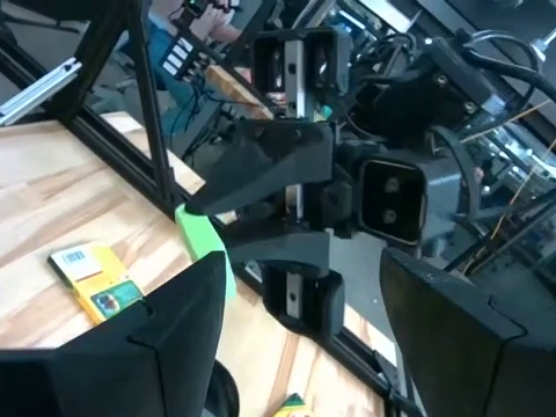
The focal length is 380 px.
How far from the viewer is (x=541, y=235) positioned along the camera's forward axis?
4.190 metres

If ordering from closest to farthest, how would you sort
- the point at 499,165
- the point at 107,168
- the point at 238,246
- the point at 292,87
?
the point at 238,246
the point at 292,87
the point at 107,168
the point at 499,165

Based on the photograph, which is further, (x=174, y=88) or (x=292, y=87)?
(x=174, y=88)

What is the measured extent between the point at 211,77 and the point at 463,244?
4020mm

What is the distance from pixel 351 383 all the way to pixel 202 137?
1.338 m

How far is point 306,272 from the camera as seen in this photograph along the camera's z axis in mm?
211

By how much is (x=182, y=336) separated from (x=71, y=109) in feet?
2.134

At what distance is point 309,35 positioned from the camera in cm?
19.1

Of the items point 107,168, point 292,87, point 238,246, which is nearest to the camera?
point 238,246

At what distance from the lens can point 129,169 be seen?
619mm

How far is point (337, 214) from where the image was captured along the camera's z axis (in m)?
0.217

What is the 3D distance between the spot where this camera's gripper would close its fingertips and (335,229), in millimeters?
122

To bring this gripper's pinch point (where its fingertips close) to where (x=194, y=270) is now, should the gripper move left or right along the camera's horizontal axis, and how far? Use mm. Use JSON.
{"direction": "left", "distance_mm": 30}

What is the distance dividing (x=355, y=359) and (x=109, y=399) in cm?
66.3

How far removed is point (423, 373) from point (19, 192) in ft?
1.691

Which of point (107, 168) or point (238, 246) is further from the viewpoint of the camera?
point (107, 168)

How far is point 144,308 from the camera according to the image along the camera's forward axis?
0.232ft

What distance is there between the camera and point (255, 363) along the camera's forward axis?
1.683 ft

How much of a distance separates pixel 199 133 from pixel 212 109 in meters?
0.126

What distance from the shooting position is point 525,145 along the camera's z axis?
4087mm

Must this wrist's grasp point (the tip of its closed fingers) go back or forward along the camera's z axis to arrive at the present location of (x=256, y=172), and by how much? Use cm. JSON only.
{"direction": "forward", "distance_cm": 7.2}

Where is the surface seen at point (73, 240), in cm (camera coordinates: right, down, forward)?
(-25.2, 3.9, 46.1)

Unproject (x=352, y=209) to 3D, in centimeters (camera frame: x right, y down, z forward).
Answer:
(4.3, 0.0, 22.0)

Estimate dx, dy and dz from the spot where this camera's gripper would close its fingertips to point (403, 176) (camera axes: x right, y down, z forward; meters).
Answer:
(0.056, -0.034, 0.087)

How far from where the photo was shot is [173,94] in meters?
1.752

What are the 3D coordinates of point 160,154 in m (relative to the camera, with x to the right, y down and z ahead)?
(-0.186, -0.085, 0.593)
